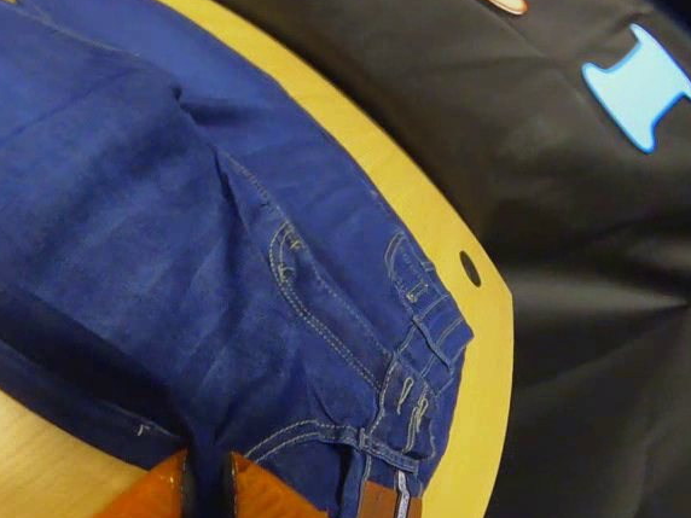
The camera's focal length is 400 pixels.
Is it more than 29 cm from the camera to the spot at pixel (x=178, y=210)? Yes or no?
No
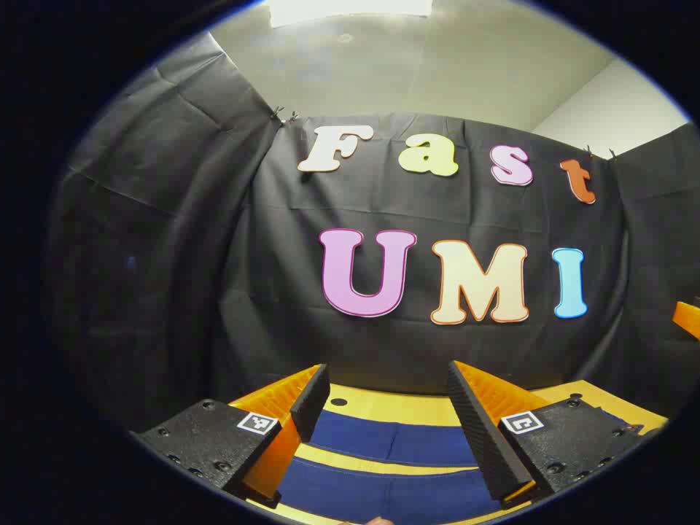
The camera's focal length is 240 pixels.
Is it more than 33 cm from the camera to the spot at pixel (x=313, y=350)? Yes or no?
Yes
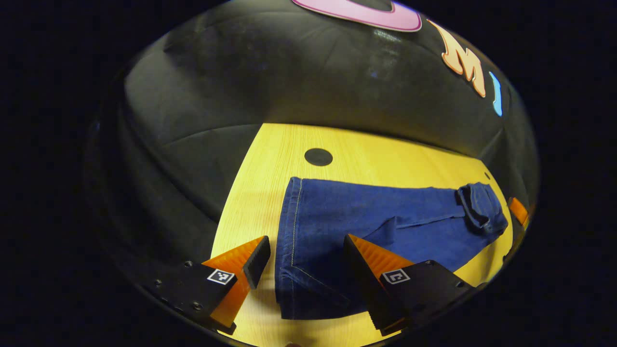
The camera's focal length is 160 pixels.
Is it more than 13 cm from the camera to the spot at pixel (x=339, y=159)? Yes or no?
Yes
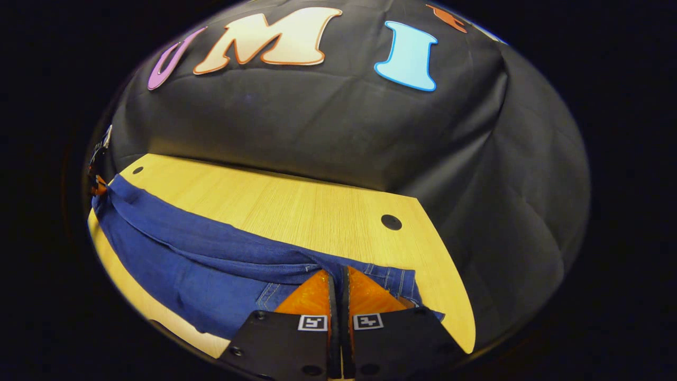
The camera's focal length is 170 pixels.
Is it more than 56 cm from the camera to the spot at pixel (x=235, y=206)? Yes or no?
No
